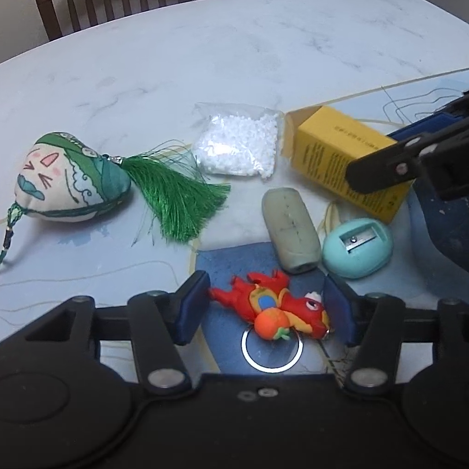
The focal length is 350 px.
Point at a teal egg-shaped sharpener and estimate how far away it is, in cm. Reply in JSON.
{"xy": [357, 249], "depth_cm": 16.9}
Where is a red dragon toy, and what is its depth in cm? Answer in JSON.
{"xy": [300, 307], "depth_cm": 14.5}
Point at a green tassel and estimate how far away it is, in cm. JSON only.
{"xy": [179, 203], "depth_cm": 19.9}
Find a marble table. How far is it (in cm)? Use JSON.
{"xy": [230, 59], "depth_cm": 31.8}
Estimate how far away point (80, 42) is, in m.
0.356
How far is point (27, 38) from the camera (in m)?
0.783
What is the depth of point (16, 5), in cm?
68.8
